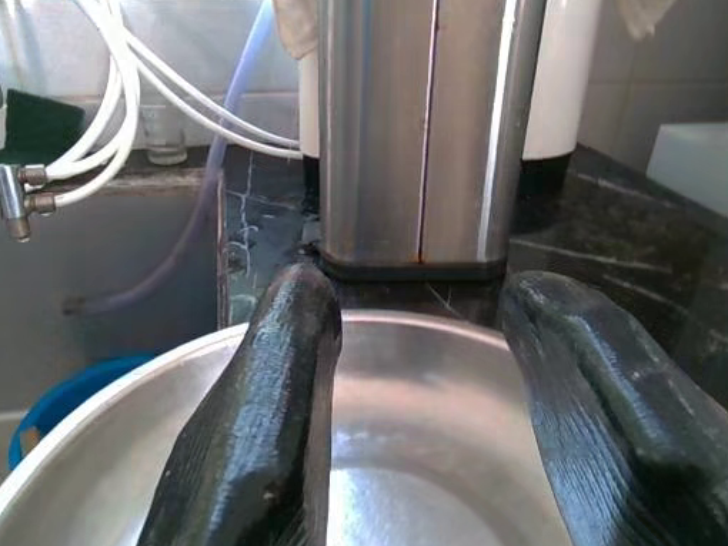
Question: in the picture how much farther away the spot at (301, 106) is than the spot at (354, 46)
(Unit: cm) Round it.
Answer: 12

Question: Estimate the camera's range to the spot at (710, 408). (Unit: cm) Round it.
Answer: 6

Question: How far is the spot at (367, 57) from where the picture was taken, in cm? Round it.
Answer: 28

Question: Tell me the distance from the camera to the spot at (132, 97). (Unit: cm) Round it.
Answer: 33

